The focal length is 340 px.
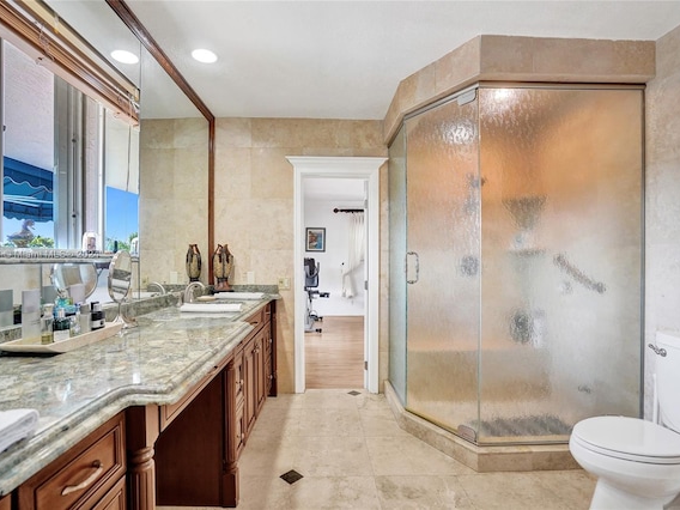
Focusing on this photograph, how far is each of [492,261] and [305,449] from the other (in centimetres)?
170

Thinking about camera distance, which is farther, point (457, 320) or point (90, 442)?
point (457, 320)

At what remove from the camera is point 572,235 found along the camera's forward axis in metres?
2.11

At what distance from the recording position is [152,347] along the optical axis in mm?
1289

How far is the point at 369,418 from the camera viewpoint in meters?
2.69

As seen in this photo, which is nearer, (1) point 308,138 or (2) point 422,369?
(2) point 422,369

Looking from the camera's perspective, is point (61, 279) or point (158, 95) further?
point (158, 95)

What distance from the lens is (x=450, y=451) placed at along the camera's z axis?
2.17m

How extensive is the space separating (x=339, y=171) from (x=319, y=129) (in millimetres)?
435

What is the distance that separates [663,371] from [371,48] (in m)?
2.36

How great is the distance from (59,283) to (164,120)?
57.7 inches

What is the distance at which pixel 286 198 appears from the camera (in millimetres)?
3154

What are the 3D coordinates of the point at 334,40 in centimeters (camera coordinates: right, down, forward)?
(-3, -128, 201)

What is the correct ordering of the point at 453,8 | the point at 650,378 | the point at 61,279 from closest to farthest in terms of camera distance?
1. the point at 61,279
2. the point at 453,8
3. the point at 650,378

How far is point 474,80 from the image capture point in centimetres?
206

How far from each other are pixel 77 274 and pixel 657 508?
8.73ft

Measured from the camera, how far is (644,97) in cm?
212

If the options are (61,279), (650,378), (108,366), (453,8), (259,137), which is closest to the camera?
(108,366)

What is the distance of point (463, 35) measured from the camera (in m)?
1.98

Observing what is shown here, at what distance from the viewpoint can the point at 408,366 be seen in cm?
257

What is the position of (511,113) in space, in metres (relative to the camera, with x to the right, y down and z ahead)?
(1.03, -0.85, 2.07)

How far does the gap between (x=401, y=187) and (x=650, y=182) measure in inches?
59.0

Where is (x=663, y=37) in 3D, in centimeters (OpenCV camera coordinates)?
(186, -125, 201)
